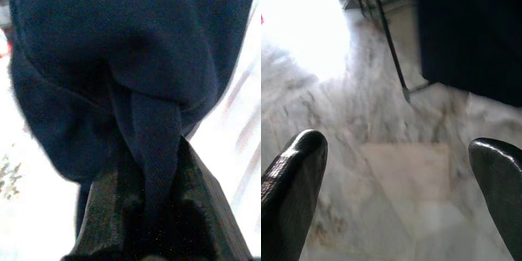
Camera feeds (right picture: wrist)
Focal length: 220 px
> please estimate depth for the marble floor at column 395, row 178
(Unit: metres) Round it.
0.80
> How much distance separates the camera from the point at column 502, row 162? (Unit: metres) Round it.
0.08
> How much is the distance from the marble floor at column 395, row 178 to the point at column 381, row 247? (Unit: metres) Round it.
0.23
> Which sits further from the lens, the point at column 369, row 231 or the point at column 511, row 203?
point at column 369, row 231
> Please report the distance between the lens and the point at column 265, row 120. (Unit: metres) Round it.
1.05
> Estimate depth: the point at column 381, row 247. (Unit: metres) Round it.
0.68
